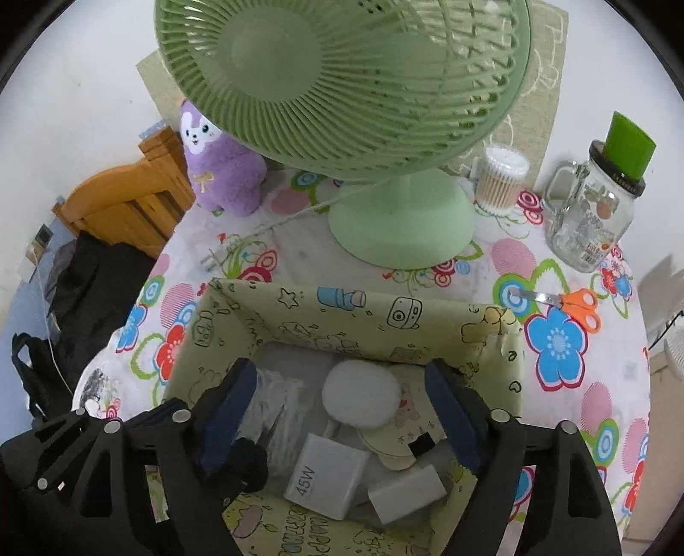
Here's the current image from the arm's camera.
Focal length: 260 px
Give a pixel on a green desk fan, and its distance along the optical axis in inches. x=401, y=222, 10 inches
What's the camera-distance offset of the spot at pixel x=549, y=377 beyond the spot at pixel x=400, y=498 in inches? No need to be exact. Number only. 2
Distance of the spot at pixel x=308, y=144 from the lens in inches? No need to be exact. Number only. 5
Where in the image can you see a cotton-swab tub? x=499, y=180
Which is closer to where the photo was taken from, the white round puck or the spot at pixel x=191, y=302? white round puck
